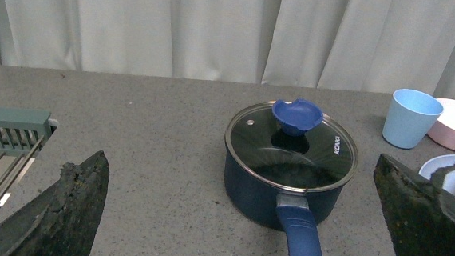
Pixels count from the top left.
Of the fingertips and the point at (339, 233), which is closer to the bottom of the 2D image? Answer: the point at (339, 233)
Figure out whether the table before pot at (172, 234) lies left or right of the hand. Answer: left
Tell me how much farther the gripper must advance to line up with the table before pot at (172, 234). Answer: 174 millimetres
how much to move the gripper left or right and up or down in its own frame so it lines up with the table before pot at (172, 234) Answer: left by 55 millimetres / down by 258 millimetres
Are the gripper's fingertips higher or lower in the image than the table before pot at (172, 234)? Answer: higher
